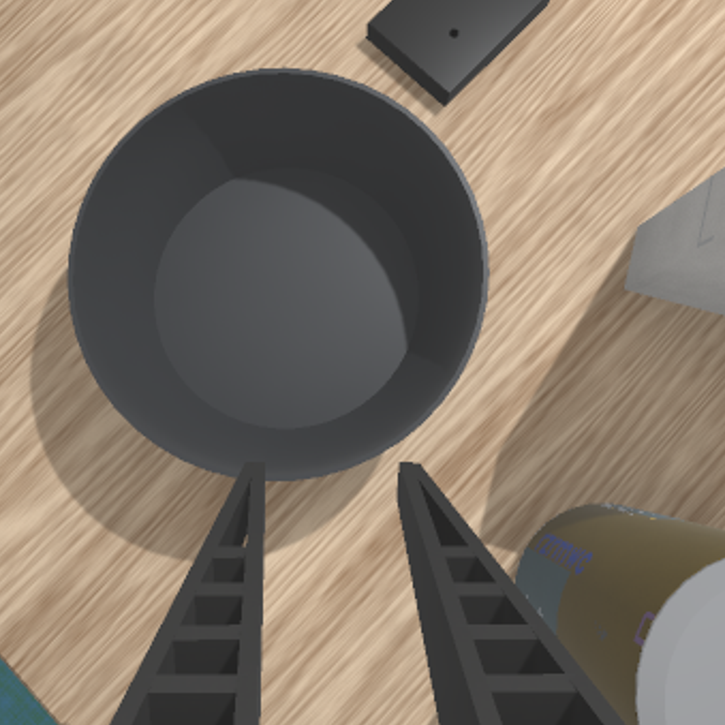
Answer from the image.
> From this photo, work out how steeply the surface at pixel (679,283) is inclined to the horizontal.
About 90°.
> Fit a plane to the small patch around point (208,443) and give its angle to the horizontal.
About 75°.
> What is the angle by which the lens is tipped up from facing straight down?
About 6°.
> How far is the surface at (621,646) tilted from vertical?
About 0°.
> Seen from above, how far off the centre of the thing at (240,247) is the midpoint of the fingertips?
About 6.4 centimeters.
